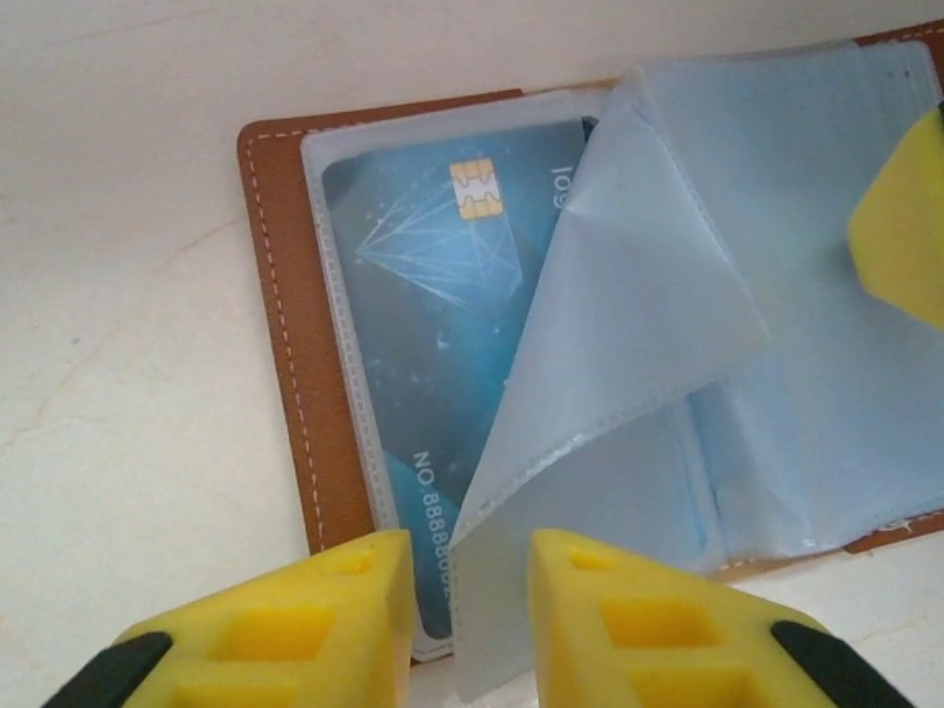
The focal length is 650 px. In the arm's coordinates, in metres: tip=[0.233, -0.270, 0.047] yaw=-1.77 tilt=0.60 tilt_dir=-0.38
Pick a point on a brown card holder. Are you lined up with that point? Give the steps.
Brown card holder: at (337, 511)
Going straight down, the gripper lands at: (452, 527)
Error right in the picture ≈ -0.021 m
Error up in the picture ≈ 0.004 m
Picture right, in the arm's axes = (cos(yaw), sin(yaw)) = (cos(-1.77), sin(-1.77)) = (-0.198, -0.980)
Picture up, in the arm's axes = (-sin(yaw), cos(yaw)) = (0.980, -0.198)
Move = error right * picture right + error up * picture up = -0.021 * (-0.198, -0.980) + 0.004 * (0.980, -0.198) = (0.008, 0.020) m
Goal = tip + move = (0.233, -0.270) + (0.008, 0.020) = (0.241, -0.250) m
Distance to move = sqrt(0.008^2 + 0.020^2) = 0.022 m
Lined up (within 0.02 m)? 0.022 >= 0.02, so no
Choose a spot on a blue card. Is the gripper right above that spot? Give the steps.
Blue card: at (444, 224)
Going straight down, the gripper lands at: (452, 527)
Error right in the picture ≈ -0.001 m
Error up in the picture ≈ 0.059 m
Picture right, in the arm's axes = (cos(yaw), sin(yaw)) = (cos(-1.77), sin(-1.77)) = (-0.198, -0.980)
Picture up, in the arm's axes = (-sin(yaw), cos(yaw)) = (0.980, -0.198)
Move = error right * picture right + error up * picture up = -0.001 * (-0.198, -0.980) + 0.059 * (0.980, -0.198) = (0.058, -0.011) m
Goal = tip + move = (0.233, -0.270) + (0.058, -0.011) = (0.291, -0.281) m
Distance to move = sqrt(0.058^2 + (-0.011)^2) = 0.059 m
Lined up (within 0.02 m)? 0.059 >= 0.02, so no
